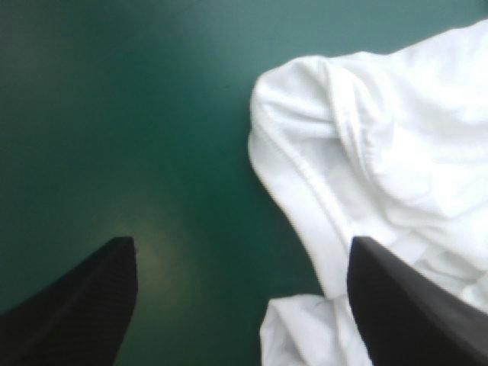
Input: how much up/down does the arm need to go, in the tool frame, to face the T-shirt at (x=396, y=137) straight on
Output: Target offset 0.6 inches up.
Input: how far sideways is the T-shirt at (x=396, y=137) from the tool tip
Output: Maybe 3.1 inches to the right.
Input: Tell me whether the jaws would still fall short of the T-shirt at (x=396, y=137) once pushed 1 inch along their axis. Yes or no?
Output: yes
